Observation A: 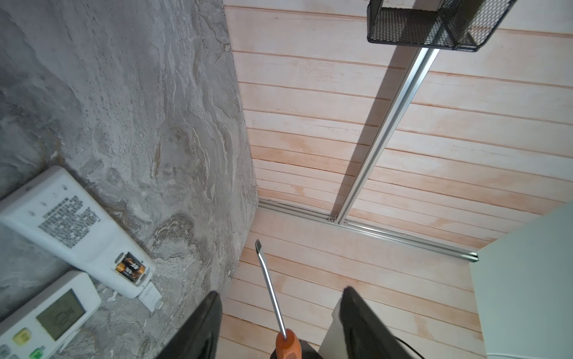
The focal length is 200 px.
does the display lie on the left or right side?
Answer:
left
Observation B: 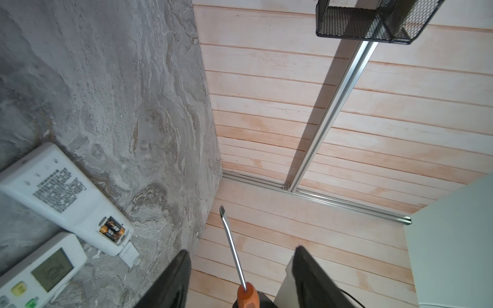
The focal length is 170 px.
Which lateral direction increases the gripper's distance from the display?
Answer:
right
